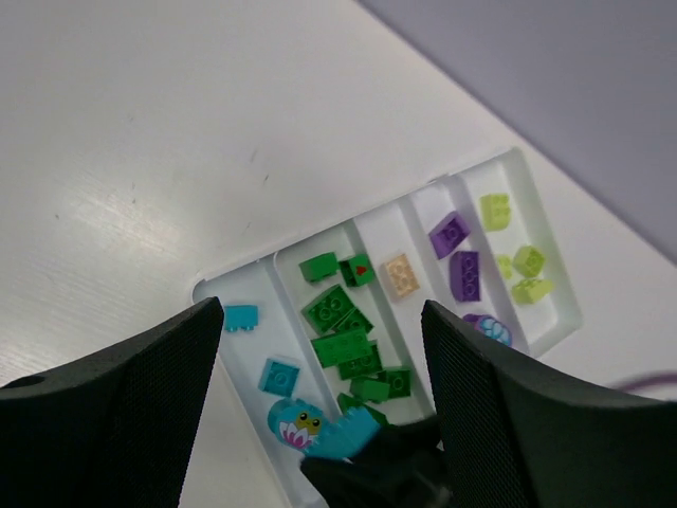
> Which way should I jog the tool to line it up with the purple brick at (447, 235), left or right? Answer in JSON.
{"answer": "right"}
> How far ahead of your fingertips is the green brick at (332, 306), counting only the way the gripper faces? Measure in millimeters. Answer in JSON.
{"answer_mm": 158}
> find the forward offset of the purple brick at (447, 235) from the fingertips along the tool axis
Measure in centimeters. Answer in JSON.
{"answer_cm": 26.2}
